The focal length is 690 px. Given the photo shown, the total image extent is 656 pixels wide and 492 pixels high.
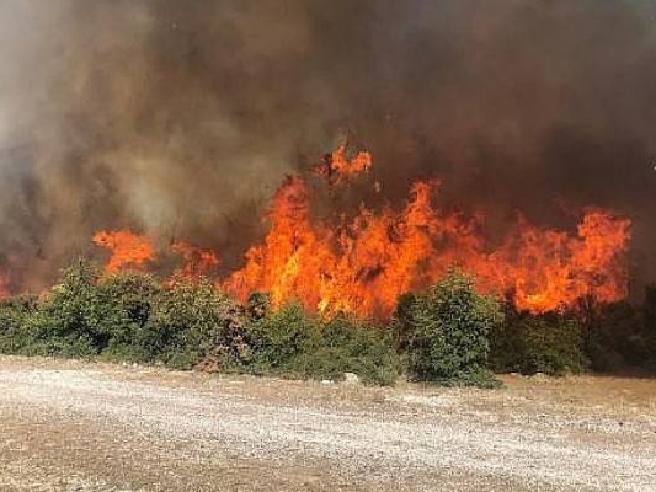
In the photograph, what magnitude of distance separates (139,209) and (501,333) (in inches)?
1037

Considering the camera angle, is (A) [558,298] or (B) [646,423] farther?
(A) [558,298]

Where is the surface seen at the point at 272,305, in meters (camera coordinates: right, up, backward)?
(-2.44, -2.64, -30.45)

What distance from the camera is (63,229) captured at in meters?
49.8

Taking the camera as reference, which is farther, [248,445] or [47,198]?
[47,198]

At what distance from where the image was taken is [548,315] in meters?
36.1

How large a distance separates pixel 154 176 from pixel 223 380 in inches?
1037

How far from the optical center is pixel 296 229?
4152 centimetres

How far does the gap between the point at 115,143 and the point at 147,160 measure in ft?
9.78

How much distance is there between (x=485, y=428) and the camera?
16.9 meters

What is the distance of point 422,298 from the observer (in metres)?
28.4

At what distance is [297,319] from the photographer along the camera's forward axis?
2834 cm

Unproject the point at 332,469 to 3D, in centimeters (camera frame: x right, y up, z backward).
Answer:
(9, -399, -1226)

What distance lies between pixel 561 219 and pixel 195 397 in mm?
27420

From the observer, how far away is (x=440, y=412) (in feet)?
63.1

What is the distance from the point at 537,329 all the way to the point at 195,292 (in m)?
16.7

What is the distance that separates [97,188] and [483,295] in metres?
32.7

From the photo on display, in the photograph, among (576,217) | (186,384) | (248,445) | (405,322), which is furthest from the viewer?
(576,217)

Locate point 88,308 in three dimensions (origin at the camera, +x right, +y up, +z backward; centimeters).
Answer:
(-1102, -286, -3200)

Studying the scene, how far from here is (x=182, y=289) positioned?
101 feet

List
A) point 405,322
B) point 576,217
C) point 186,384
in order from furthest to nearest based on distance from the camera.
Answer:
point 576,217 → point 405,322 → point 186,384

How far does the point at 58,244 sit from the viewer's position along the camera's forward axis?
49.6 m

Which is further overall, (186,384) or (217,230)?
(217,230)
